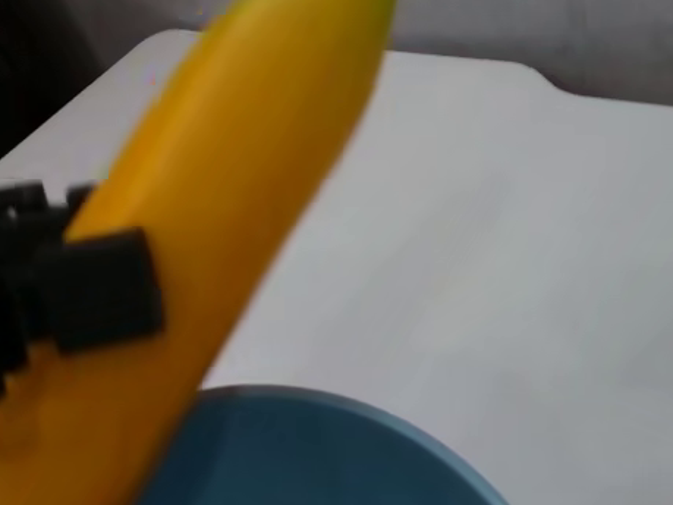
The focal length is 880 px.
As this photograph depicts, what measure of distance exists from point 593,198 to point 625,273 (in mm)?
52

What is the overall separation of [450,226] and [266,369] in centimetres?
11.3

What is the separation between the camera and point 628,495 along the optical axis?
11.83 inches

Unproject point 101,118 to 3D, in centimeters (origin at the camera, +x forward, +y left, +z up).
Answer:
(67.7, 17.7, 10.2)

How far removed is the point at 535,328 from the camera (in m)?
0.367

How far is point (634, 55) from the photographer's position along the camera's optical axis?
46.9 centimetres

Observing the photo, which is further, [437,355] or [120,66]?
[120,66]

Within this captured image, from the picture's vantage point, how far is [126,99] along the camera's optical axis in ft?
2.247

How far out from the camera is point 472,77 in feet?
1.712

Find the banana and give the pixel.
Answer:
[198, 266]

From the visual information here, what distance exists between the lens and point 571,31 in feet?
1.587

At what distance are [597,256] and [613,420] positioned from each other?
0.280ft

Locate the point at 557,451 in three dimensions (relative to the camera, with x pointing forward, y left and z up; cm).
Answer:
(32.3, -8.0, -7.2)

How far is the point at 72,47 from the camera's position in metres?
0.879

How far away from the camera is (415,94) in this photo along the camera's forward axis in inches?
20.89

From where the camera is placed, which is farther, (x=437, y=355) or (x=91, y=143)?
(x=91, y=143)

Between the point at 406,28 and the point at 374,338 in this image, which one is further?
the point at 406,28

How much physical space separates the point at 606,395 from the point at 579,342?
2.8cm
